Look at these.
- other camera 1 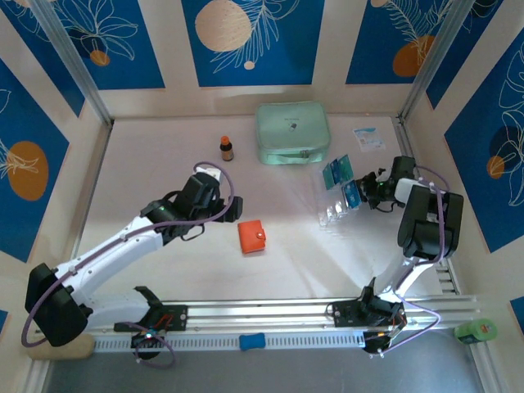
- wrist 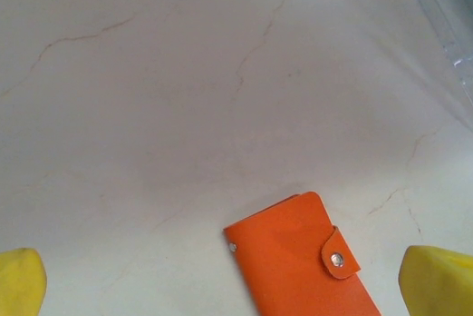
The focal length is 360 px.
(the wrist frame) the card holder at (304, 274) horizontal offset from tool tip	Right: 6.0 cm
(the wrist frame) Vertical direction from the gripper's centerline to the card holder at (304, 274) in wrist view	Down
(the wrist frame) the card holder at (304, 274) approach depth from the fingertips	11.2 cm
